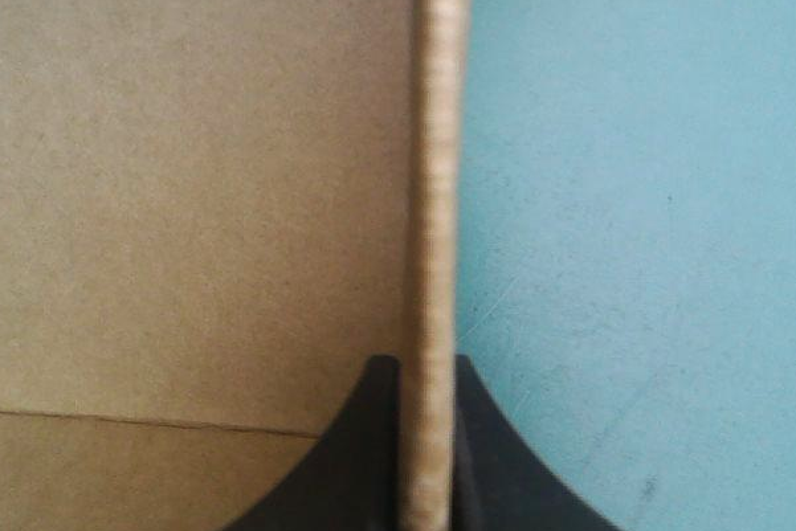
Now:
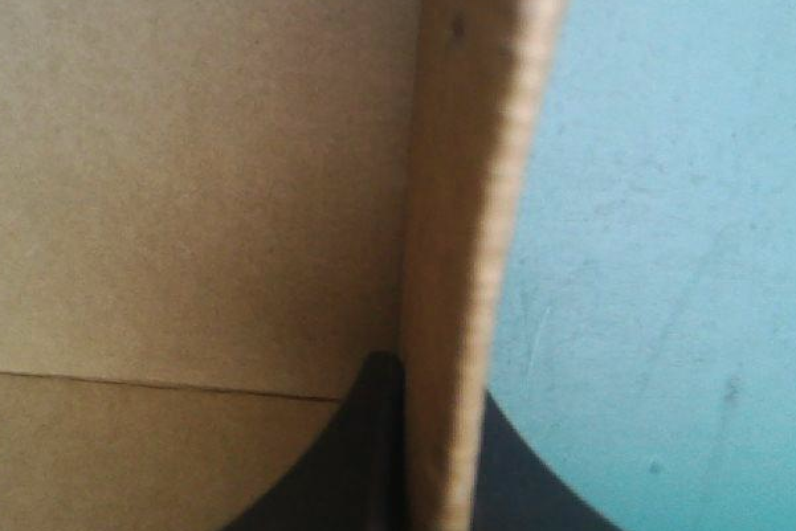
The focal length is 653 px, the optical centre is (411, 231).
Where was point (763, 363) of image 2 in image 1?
[677, 473]
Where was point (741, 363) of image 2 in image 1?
[660, 468]
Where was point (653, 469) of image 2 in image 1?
hidden
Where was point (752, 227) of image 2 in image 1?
[682, 371]
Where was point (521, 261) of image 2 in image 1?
[515, 353]
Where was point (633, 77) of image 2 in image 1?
[613, 253]
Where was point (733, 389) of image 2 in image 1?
[651, 486]
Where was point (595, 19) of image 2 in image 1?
[593, 212]
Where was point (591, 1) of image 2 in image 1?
[593, 202]
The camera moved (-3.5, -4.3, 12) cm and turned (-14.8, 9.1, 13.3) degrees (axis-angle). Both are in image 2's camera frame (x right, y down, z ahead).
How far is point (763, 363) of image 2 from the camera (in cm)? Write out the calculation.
Same point in image 1: (677, 473)
Lens distortion: small
With the camera's turn undone = (677, 473) rotated by (14.8, -9.1, -13.3) degrees = (578, 239)
Disparity in x = 578 - 763 = -185 px
Pixels from centre = 578 - 411 = 167 px
Depth = (focal length * move right - pixels from centre * move ahead) / disparity = (653 * (-3.5) - 167 * 12) / (-185) = (-2285.5 - 2004) / (-185) = -4289.5 / (-185) = 23.2 cm
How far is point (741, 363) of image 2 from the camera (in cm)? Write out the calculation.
Same point in image 1: (660, 468)
Lens distortion: small
With the camera's turn undone = (660, 468) rotated by (14.8, -9.1, -13.3) degrees = (563, 239)
Disparity in x = 563 - 741 = -178 px
Pixels from centre = 563 - 411 = 152 px
Depth = (focal length * move right - pixels from centre * move ahead) / disparity = (653 * (-3.5) - 152 * 12) / (-178) = (-2285.5 - 1824) / (-178) = -4109.5 / (-178) = 23.1 cm
